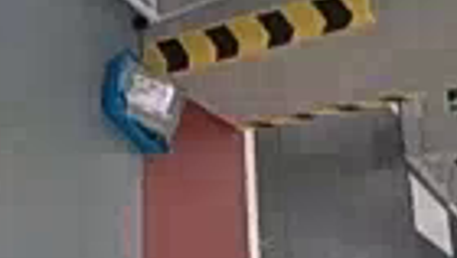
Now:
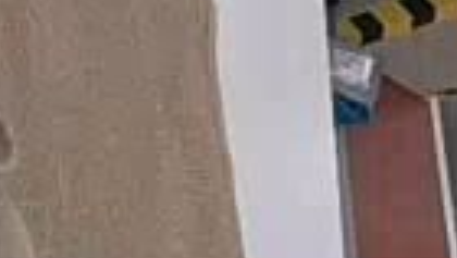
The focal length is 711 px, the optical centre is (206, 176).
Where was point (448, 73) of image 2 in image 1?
[258, 106]
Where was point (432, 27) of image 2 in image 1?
[235, 61]
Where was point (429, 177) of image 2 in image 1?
[235, 208]
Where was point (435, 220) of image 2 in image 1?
[238, 251]
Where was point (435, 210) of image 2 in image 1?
[239, 241]
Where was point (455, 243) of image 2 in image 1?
out of view
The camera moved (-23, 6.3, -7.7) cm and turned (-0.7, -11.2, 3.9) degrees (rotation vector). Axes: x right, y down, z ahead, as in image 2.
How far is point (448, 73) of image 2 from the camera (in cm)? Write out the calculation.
In image 1: (258, 106)
Lens distortion: small
With the camera's turn undone = (258, 106) rotated by (0.7, 11.2, -3.9) degrees = (396, 86)
Parallax in x = 396 - 448 = -52 px
Pixels from centre = 396 - 206 = 190 px
Depth = (focal length * move right - pixels from centre * move ahead) / parallax = (711 * (-23) - 190 * (-7.7)) / (-52) = (-16353 - (-1463)) / (-52) = -14890 / (-52) = 286.3 cm
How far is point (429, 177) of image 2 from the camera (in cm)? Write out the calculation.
In image 1: (235, 208)
Lens distortion: small
With the camera's turn undone = (235, 208) rotated by (0.7, 11.2, -3.9) degrees = (379, 193)
Parallax in x = 379 - 429 = -50 px
Pixels from centre = 379 - 206 = 173 px
Depth = (focal length * move right - pixels from centre * move ahead) / parallax = (711 * (-23) - 173 * (-7.7)) / (-50) = (-16353 - (-1332.1)) / (-50) = -15020.9 / (-50) = 300.4 cm
